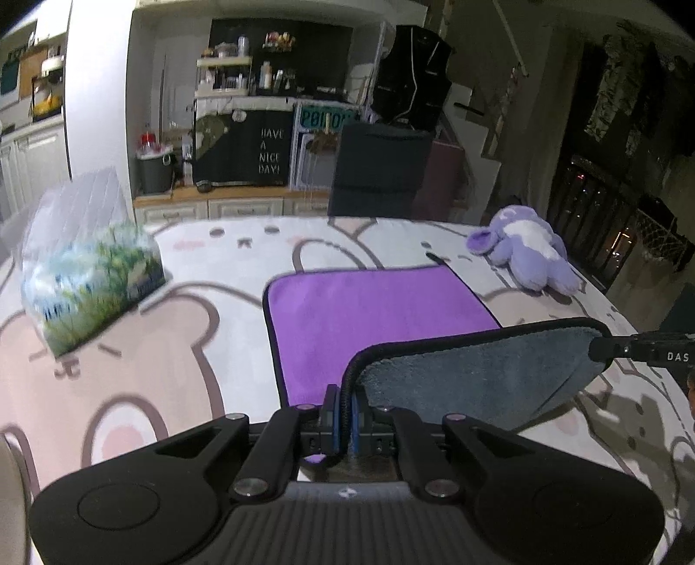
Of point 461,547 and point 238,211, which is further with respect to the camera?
point 238,211

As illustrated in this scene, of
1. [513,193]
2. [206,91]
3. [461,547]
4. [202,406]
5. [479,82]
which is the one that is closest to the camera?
[461,547]

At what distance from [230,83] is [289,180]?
761 millimetres

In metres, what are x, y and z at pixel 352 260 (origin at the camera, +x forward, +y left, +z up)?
(0.463, -0.009, 0.082)

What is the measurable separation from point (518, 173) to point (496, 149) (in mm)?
764

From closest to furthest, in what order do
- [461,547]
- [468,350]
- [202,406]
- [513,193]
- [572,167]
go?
[461,547]
[468,350]
[202,406]
[572,167]
[513,193]

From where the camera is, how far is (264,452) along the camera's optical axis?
75 millimetres

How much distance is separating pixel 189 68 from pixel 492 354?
242.5 centimetres

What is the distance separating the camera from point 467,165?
2093 mm

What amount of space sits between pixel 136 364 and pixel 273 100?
6.097 feet

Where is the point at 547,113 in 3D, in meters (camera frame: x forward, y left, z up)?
(2.095, -1.845, 1.865)

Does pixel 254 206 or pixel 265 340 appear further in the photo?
pixel 254 206

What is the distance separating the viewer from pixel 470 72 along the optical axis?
5.223 ft

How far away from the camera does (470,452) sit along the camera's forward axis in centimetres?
7.3

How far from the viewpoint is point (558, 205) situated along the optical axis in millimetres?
2453

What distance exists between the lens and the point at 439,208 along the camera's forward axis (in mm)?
2044

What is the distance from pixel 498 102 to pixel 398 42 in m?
0.898

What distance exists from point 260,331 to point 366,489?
28.7 cm

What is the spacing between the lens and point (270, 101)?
5.136ft

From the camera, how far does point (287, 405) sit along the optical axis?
266 mm

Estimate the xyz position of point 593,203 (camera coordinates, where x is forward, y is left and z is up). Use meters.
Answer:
(2.090, -2.160, 0.996)

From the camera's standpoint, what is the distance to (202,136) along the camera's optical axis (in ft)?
5.234

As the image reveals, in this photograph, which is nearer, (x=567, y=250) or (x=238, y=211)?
(x=238, y=211)
